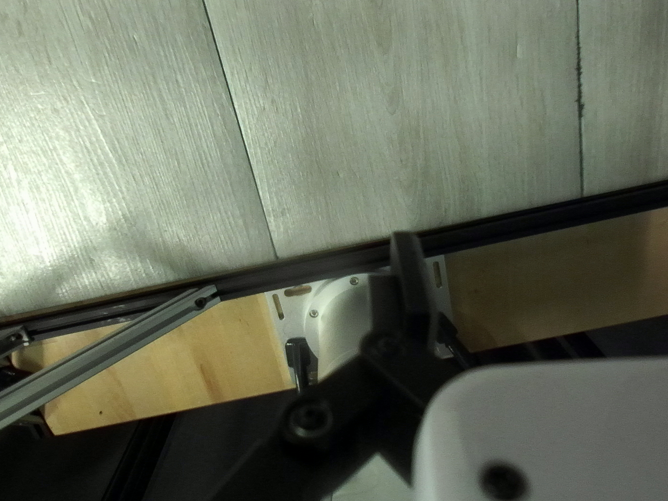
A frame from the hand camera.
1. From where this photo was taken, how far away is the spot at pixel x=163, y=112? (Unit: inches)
The depth is 17.6 inches.
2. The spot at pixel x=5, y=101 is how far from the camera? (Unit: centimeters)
Somewhere near 44.2 centimeters.
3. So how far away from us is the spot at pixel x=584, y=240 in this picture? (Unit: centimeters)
Looks like 50.3 centimeters.
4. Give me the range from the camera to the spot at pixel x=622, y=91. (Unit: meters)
Roughly 0.442 meters.
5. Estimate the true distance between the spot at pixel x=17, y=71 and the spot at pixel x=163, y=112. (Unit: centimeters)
Just about 12.2 centimeters.
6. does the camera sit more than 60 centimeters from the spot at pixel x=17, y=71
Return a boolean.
False
